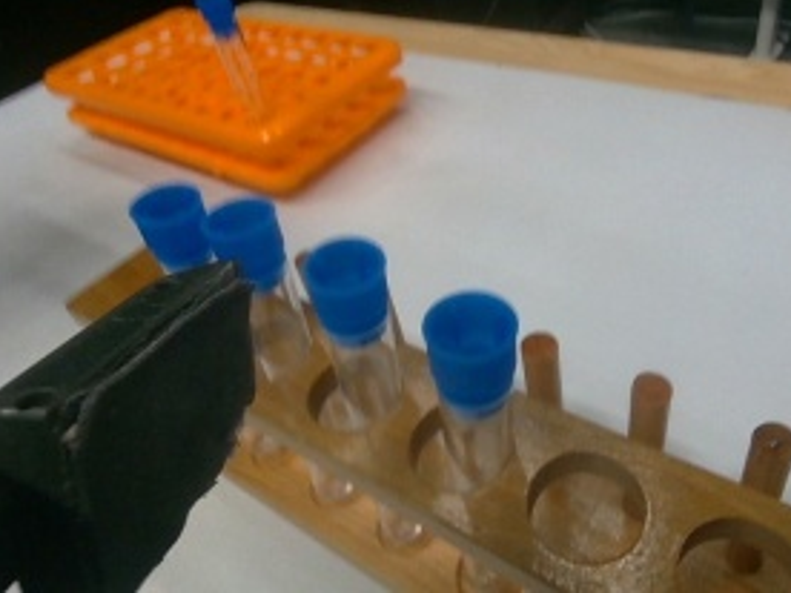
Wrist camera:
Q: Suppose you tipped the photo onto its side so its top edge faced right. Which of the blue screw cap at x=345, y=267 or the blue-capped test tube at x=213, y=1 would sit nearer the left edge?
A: the blue screw cap
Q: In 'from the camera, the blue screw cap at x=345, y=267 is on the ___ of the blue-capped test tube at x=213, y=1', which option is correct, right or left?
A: right
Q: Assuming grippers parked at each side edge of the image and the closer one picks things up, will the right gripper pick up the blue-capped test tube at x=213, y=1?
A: no
